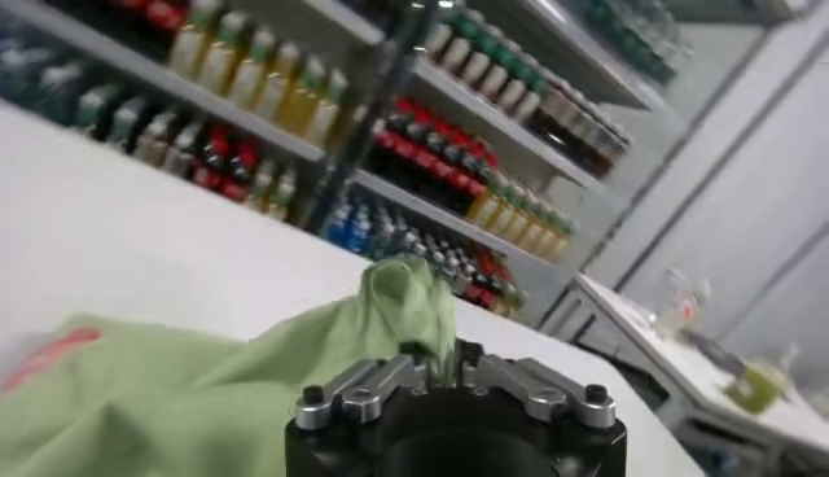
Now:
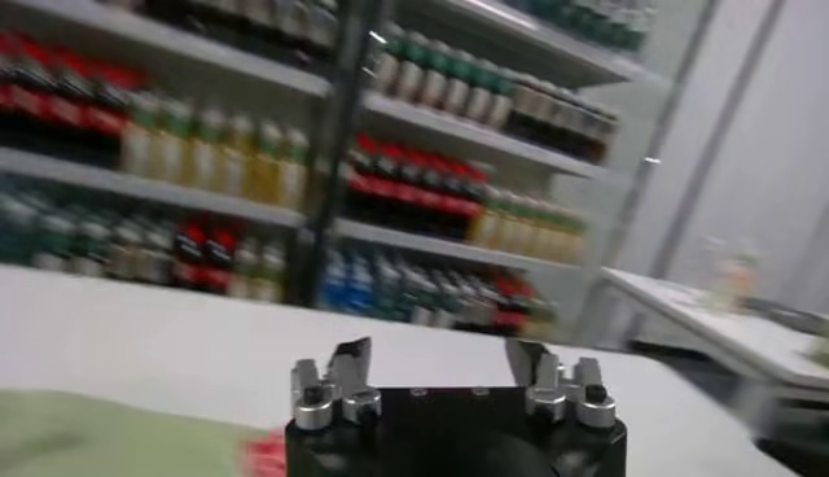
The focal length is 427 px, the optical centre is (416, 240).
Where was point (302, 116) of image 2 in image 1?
[346, 58]
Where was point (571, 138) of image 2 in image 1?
[584, 149]
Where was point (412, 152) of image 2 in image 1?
[438, 121]
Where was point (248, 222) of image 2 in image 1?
[270, 146]
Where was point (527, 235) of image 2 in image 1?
[520, 226]
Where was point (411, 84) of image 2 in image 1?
[456, 59]
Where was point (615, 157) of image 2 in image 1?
[617, 178]
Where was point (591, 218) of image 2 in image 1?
[580, 226]
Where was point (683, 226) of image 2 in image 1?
[653, 254]
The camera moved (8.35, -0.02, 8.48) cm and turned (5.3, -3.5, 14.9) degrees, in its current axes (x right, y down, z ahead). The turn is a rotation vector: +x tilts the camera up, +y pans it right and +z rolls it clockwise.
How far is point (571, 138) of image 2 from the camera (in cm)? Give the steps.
Match in image 1: (584, 149)
Lens distortion: small
With the camera's turn undone = (584, 149) rotated by (-5.3, 3.5, -14.9) degrees = (586, 144)
Parallax in x = 586 - 571 = 15 px
Pixels from centre = 586 - 416 = 170 px
Depth = (focal length × move right - pixels from centre × move ahead) / parallax = (427 × 8.35 - 170 × 8.48) / 15 = (3565.45 - 1441.6) / 15 = 2123.85 / 15 = 141.6 cm
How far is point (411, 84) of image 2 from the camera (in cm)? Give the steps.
Match in image 1: (456, 59)
Lens distortion: small
With the camera's turn undone = (456, 59) rotated by (-5.3, 3.5, -14.9) degrees = (439, 96)
Parallax in x = 439 - 411 = 28 px
Pixels from centre = 439 - 416 = 23 px
Depth = (focal length × move right - pixels from centre × move ahead) / parallax = (427 × 8.35 - 23 × 8.48) / 28 = (3565.45 - 195.04) / 28 = 3370.41 / 28 = 120.4 cm
